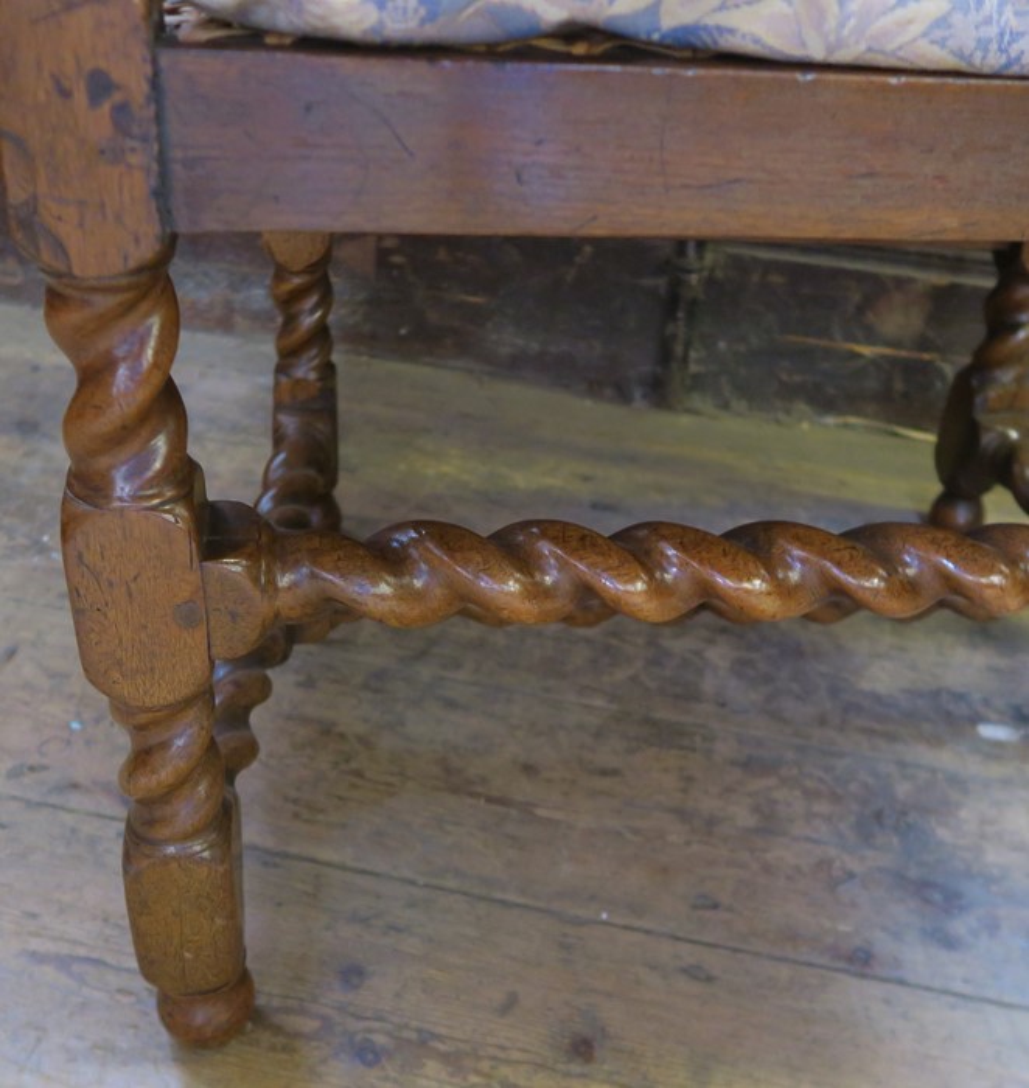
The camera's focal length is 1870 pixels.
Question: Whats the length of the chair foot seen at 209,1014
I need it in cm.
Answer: I'd guess 4.6 cm.

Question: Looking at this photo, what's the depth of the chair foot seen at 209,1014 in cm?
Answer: Somewhere near 92.2 cm.

